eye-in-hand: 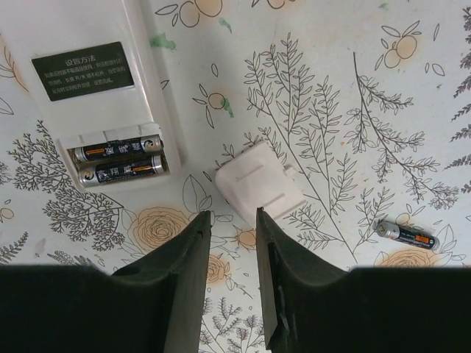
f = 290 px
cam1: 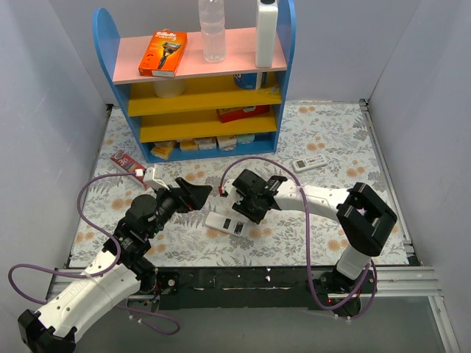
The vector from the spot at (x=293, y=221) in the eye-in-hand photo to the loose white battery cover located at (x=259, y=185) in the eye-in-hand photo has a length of 36 millimeters.
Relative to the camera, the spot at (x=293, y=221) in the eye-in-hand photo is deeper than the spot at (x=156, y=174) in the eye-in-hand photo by 36 millimeters.
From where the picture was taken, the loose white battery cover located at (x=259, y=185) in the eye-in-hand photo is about 167 millimeters away.
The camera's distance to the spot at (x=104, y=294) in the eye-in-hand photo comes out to 37 millimeters.
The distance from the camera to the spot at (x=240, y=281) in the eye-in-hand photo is 204 millimeters.
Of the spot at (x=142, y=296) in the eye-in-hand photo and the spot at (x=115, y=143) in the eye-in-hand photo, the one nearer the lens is the spot at (x=142, y=296) in the eye-in-hand photo.
